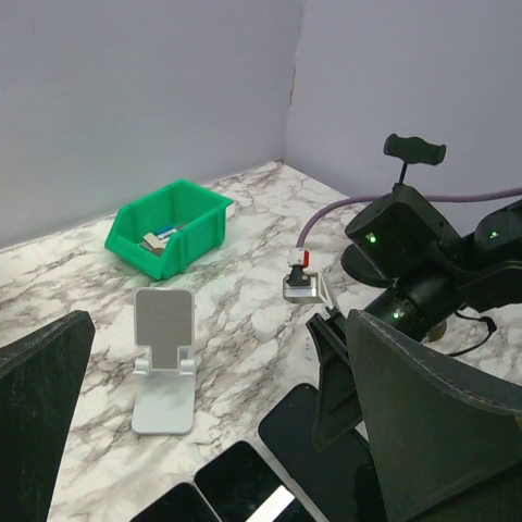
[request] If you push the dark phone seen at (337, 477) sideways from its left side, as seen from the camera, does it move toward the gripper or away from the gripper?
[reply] Away from the gripper
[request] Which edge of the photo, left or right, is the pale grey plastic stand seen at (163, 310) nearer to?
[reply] Left
